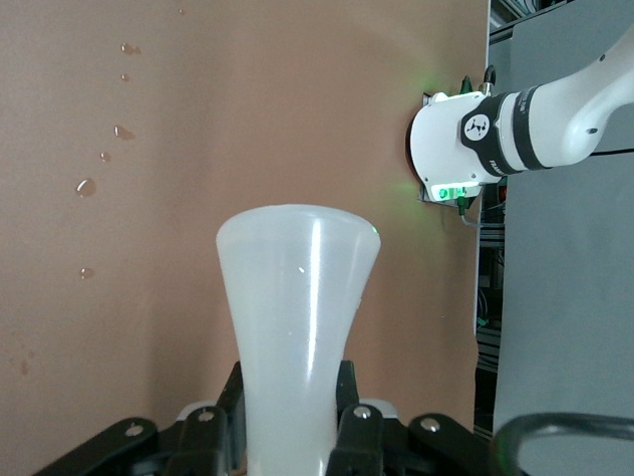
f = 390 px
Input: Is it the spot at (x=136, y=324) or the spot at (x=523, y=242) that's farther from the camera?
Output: the spot at (x=523, y=242)
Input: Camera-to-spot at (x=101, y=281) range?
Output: 36.1 cm
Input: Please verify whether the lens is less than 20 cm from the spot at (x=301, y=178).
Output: no
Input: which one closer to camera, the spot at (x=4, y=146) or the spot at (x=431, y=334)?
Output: the spot at (x=4, y=146)
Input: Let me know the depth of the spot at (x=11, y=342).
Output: 32.0 cm
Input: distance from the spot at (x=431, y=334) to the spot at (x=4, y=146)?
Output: 64.1 cm
